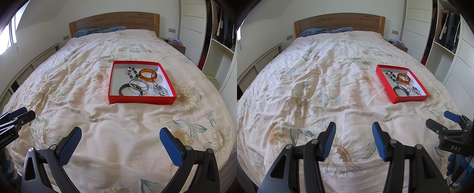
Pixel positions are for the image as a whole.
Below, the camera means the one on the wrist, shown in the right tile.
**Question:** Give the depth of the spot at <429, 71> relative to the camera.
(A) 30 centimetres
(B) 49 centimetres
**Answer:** (B)

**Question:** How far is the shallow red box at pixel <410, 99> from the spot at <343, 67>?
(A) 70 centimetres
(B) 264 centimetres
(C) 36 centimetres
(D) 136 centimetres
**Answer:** (C)

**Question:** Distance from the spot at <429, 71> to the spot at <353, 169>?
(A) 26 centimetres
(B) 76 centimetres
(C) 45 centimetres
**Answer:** (B)

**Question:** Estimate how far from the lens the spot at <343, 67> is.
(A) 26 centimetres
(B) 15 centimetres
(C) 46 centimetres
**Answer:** (C)

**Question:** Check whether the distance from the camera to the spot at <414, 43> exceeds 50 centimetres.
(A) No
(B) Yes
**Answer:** (B)

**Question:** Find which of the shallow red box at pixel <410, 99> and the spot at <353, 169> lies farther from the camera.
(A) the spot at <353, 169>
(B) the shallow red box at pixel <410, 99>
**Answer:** (B)

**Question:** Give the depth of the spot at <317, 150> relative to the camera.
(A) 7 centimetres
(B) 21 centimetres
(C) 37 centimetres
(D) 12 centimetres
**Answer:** (A)

